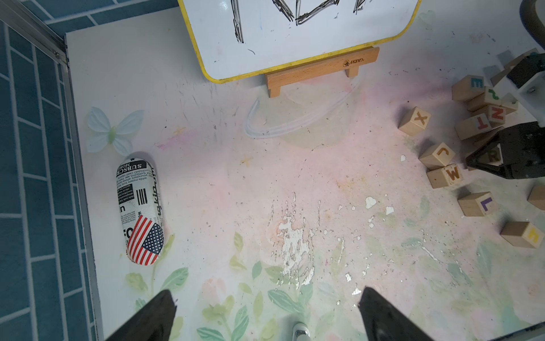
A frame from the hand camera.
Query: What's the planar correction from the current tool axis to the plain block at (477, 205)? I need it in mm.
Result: 341 millimeters to the right / 80 millimeters down
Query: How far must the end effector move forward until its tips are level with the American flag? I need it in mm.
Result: Approx. 163 millimeters
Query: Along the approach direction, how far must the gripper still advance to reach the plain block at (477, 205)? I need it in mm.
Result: Approx. 196 millimeters
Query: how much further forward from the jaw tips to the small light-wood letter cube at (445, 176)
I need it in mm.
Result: Approx. 220 millimeters
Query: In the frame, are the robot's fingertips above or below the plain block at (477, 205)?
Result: Below
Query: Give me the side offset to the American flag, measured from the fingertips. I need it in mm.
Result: 184 millimeters to the left
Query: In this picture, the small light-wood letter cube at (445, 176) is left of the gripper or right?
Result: Right
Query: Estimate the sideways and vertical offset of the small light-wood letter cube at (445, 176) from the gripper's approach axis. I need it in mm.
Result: 293 millimeters to the right / 45 millimeters down
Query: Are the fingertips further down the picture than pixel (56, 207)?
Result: Yes
